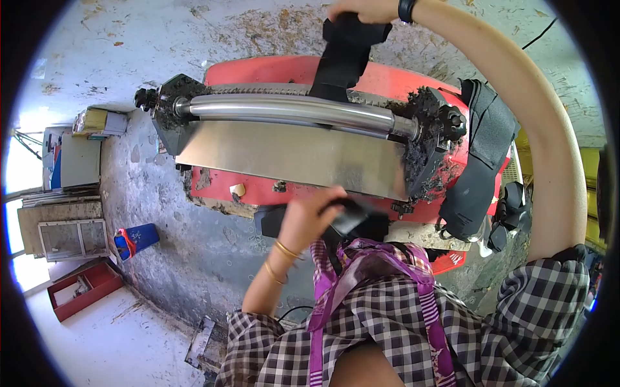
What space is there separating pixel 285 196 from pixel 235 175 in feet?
0.55

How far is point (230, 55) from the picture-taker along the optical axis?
748mm

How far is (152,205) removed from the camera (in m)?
1.42

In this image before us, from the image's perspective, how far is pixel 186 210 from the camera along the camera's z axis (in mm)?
1403

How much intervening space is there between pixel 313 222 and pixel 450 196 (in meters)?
0.24

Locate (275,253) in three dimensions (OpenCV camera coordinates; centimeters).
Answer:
(-5.6, 9.7, 30.4)

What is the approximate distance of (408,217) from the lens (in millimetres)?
507

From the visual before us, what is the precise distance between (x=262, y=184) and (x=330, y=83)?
1.088ft

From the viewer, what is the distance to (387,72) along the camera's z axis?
1.488ft

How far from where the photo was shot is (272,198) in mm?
556

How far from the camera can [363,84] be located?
475mm

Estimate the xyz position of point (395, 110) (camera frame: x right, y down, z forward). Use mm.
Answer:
(166, -161, 339)

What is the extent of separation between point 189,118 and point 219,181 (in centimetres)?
24.6

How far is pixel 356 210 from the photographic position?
33.1 cm

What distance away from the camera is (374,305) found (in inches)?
8.35

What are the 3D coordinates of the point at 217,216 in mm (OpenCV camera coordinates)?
(-707, 179, 1375)

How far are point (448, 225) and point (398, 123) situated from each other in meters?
0.22
